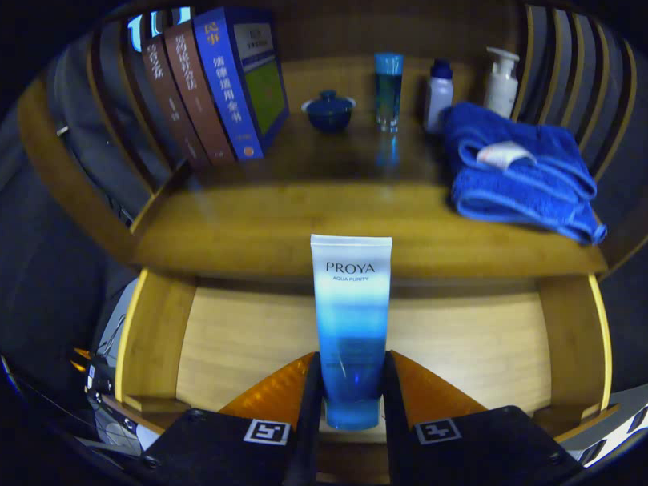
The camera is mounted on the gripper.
Operator: The point at 287,138 — depth?
a. 9.0 inches
b. 5.8 inches
c. 14.1 inches
d. 22.2 inches
Robot: c
Operator: Depth reading at the point at 238,242?
a. 19.9 inches
b. 41.9 inches
c. 9.5 inches
Robot: c
Operator: how far the point at 159,311 from the point at 513,263
a. 9.3 inches
b. 14.9 inches
Robot: b
Operator: Estimate the distance from the camera to the point at 159,311.
a. 16.2 inches
b. 10.4 inches
c. 25.2 inches
Robot: b
Operator: Is it the point at 333,380 or the point at 295,208 that's farther from the camera?
a. the point at 333,380
b. the point at 295,208
Robot: b
